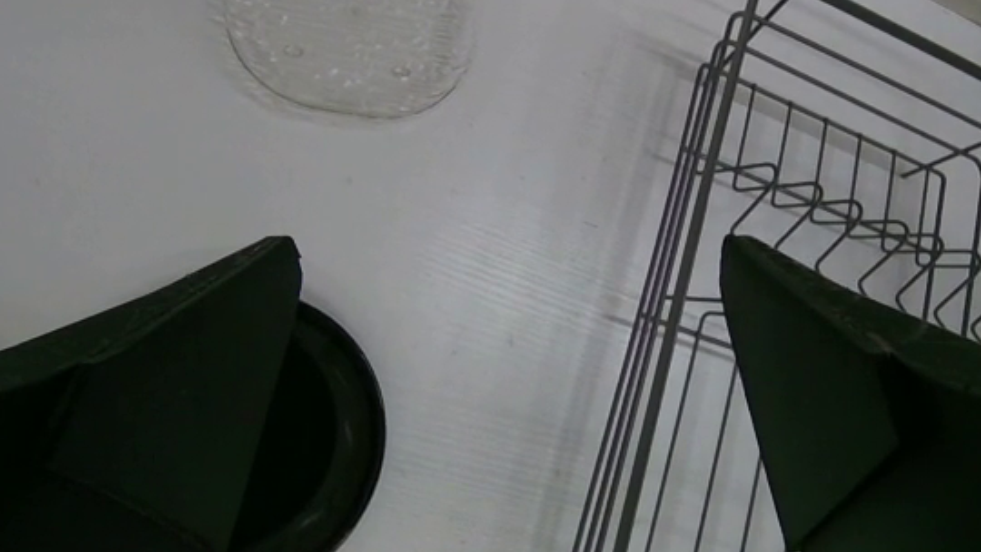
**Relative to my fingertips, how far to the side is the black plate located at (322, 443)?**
Seen from the wrist camera, the black plate is offset from the fingertips by 103 mm left.

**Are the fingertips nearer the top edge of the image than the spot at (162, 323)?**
Yes.

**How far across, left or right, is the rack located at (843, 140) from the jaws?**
The side offset from the fingertips to the rack works out to 235 mm right.

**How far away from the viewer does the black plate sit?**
The z-distance from the camera to the black plate is 368 mm.

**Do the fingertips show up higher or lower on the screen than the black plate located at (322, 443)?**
In the photo, the fingertips appear higher than the black plate located at (322, 443).

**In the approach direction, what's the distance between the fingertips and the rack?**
Counting only the direction the gripper points, the rack is ahead of the jaw tips by 263 mm.

